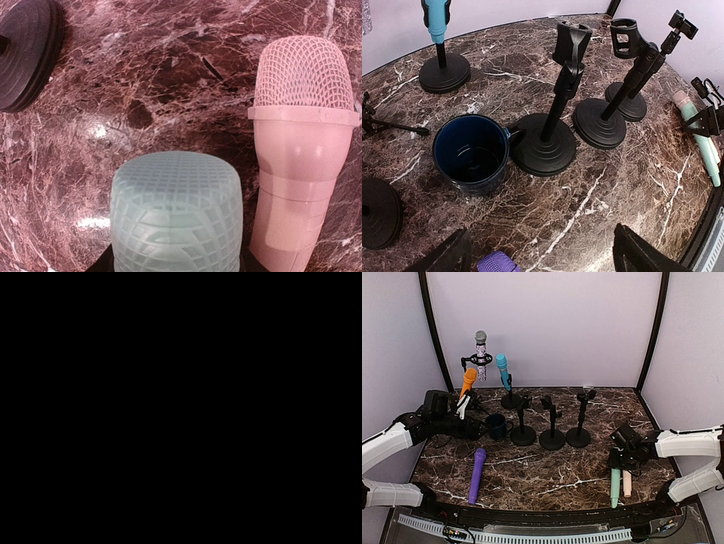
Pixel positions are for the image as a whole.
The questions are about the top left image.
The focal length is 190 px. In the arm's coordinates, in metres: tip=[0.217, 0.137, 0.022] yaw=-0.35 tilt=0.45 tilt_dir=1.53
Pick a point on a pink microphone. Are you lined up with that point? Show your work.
Pink microphone: at (303, 142)
Going straight down, the gripper lands at: (180, 223)
Error right in the image ~ 0.048 m
Error up in the image ~ 0.050 m
Image right, in the arm's axes = (cos(yaw), sin(yaw)) = (cos(-0.35), sin(-0.35)) = (0.939, -0.343)
Image up, in the arm's axes = (-sin(yaw), cos(yaw)) = (0.343, 0.939)
Move = error right * image right + error up * image up = 0.048 * (0.939, -0.343) + 0.050 * (0.343, 0.939) = (0.062, 0.030) m
New position = tip + move = (0.217, 0.137) + (0.062, 0.030) = (0.279, 0.167) m
Distance to move = sqrt(0.062**2 + 0.030**2) = 0.069 m
Lined up (within 0.02 m)? 0.069 >= 0.02, so no
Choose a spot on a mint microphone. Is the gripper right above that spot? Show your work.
Mint microphone: at (176, 215)
Going straight down, the gripper lands at: (180, 223)
Error right in the image ~ 0.007 m, after correcting for the viewing angle (in raw pixels, the point is left of the landing spot)
Error up in the image ~ 0.032 m
Image right, in the arm's axes = (cos(yaw), sin(yaw)) = (cos(-0.35), sin(-0.35)) = (0.939, -0.343)
Image up, in the arm's axes = (-sin(yaw), cos(yaw)) = (0.343, 0.939)
Move = error right * image right + error up * image up = 0.007 * (0.939, -0.343) + 0.032 * (0.343, 0.939) = (0.018, 0.028) m
New position = tip + move = (0.217, 0.137) + (0.018, 0.028) = (0.235, 0.165) m
Distance to move = sqrt(0.018**2 + 0.028**2) = 0.033 m
Lined up (within 0.02 m)? 0.033 >= 0.02, so no
